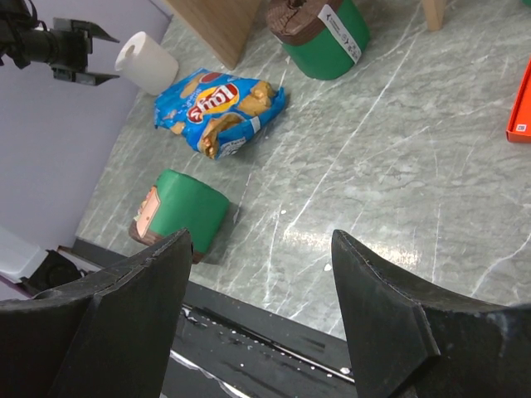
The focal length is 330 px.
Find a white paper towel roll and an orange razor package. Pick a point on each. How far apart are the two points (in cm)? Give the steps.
White paper towel roll: at (144, 62), depth ≈ 73.8 cm
Orange razor package: at (518, 128), depth ≈ 32.2 cm
Difference across the image ≈ 58.7 cm
Depth difference = 73.8 - 32.2 = 41.6 cm
Total distance = sqrt(difference across the image^2 + depth difference^2) = sqrt(58.7^2 + 41.6^2) = 71.9 cm
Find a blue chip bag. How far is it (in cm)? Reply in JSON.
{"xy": [218, 109], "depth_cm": 53.9}
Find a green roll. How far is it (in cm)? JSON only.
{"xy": [294, 21], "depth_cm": 43.3}
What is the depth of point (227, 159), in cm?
57.5
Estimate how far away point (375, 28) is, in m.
0.50
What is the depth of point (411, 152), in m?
0.39
